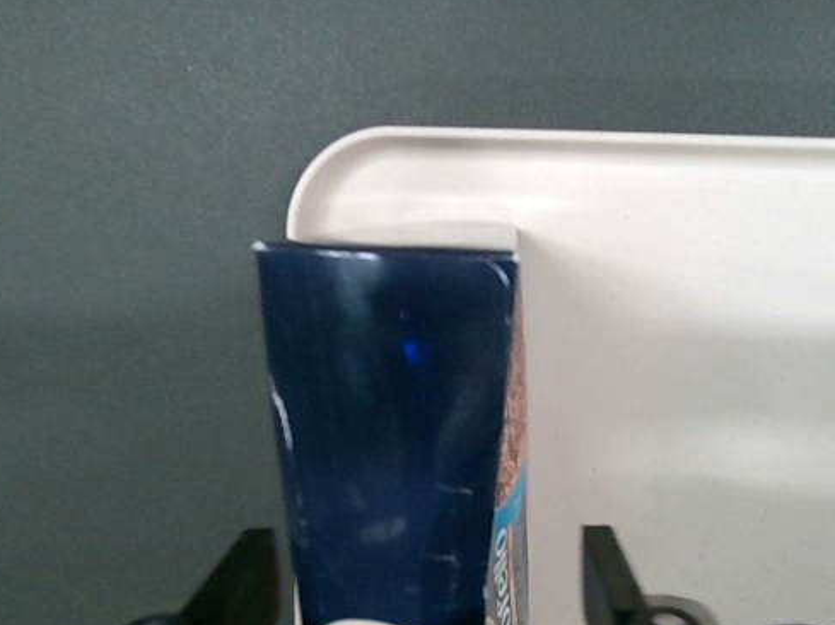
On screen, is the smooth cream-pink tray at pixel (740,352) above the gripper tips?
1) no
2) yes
2
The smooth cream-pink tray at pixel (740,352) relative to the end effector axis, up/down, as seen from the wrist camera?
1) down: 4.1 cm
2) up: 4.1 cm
2
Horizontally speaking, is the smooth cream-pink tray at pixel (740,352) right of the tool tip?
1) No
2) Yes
2
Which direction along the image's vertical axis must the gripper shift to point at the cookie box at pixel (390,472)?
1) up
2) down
1
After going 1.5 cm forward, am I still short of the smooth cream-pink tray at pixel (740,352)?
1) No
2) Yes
2
